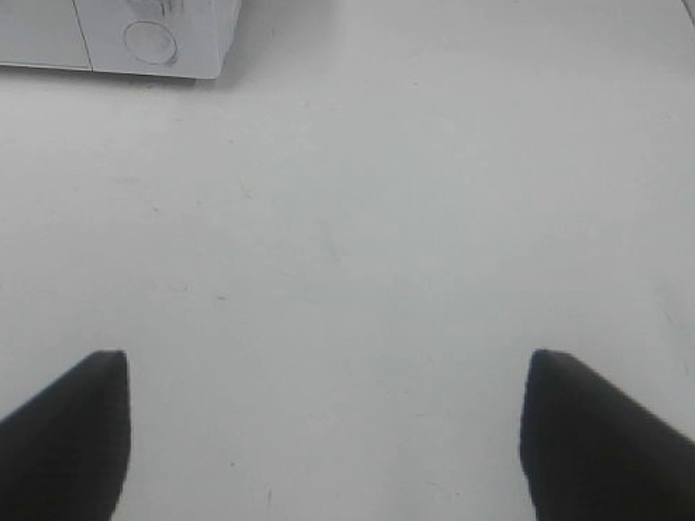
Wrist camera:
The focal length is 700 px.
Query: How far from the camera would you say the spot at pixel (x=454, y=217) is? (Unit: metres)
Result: The spot at pixel (x=454, y=217) sits about 0.464 m away.
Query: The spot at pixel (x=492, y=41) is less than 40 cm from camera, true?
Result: no
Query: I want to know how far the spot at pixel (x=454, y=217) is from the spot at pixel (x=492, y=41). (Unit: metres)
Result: Somewhere around 0.201 m.
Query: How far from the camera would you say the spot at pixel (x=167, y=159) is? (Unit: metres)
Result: Around 0.481 m.
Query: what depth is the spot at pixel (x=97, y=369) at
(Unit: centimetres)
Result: I'd say 10.6 cm.
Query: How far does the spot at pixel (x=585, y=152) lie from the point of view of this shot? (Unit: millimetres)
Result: 509 mm, roughly.
